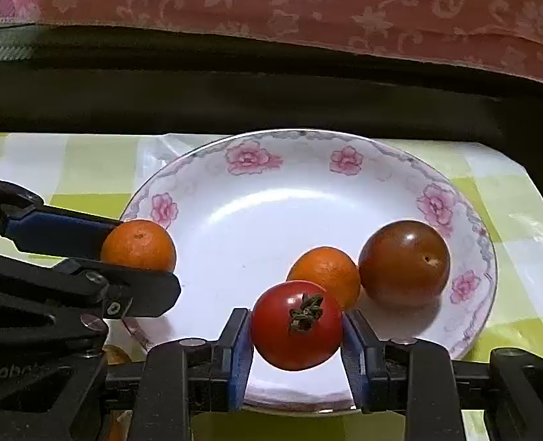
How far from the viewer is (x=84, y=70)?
32.0cm

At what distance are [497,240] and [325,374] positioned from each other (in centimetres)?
13.8

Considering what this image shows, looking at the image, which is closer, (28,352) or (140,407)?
(140,407)

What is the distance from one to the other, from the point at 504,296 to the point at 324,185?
0.399ft

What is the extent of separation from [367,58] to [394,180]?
0.314 ft

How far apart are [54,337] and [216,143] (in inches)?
7.52

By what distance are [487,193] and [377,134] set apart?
90 mm

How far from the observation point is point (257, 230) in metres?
0.26

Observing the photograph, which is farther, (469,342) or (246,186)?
(246,186)

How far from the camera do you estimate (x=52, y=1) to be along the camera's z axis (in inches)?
11.90

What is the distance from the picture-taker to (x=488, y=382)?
86 millimetres

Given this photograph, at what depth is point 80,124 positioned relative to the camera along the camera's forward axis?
0.34 metres

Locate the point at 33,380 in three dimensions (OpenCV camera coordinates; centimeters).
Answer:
(-4.6, 3.1, 8.2)

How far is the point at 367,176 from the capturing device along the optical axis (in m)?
0.28

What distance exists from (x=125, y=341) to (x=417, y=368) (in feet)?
0.54

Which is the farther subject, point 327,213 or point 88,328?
point 327,213

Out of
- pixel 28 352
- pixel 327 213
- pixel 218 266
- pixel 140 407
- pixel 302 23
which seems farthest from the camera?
pixel 302 23

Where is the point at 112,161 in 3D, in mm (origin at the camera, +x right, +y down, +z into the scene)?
(-107, -39, 311)

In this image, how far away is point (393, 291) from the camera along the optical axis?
0.20 m

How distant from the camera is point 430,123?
324 mm

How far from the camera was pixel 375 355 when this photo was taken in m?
0.10

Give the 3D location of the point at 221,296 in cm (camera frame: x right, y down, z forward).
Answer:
(-2.4, 3.7, 23.1)

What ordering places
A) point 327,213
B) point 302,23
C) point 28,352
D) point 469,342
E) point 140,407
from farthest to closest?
1. point 302,23
2. point 327,213
3. point 469,342
4. point 28,352
5. point 140,407
